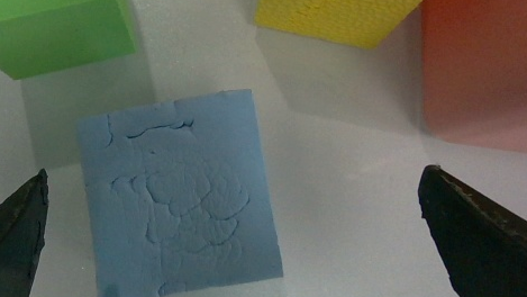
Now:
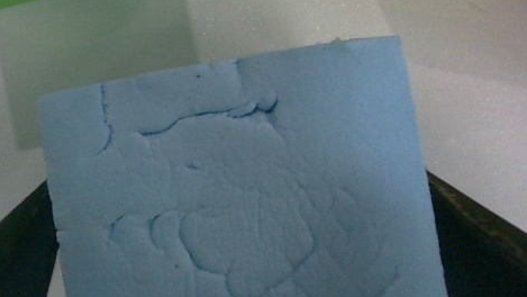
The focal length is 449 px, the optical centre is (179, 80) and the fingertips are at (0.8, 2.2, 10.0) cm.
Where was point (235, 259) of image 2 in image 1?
[173, 196]
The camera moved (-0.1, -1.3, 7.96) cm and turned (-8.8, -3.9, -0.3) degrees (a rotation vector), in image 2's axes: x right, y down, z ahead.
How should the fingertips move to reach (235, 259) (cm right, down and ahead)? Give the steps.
Match in image 1: (173, 196)
Lens distortion: small
Corrected for the turn = (173, 196) rotated by (8.8, 3.9, 0.3) degrees = (203, 125)
Disparity in y = 125 − 259 = -134 px
Pixels from centre = 125 − 80 = 45 px
Depth = (focal length × move down − pixels from centre × move ahead) ÷ disparity = (449 × (-1.3) − 45 × 7.96) ÷ (-134) = (-583.7 − 358.2) ÷ (-134) = -941.9 ÷ (-134) = 7.0 cm
Right of the camera = (x − centre x) × depth ÷ focal length = (235 − 179) × 7.0 ÷ 449 = 0.9 cm
Down from the camera = (y − centre y) × depth ÷ focal length = (259 − 80) × 7.0 ÷ 449 = 2.8 cm
From the fingertips = (right, down, depth) − fingertips = (0.9, 2.8, 7.0) − (0.8, 2.2, 10.0) = (0.1, 0.6, -3.0) cm
Between the fingers? maybe
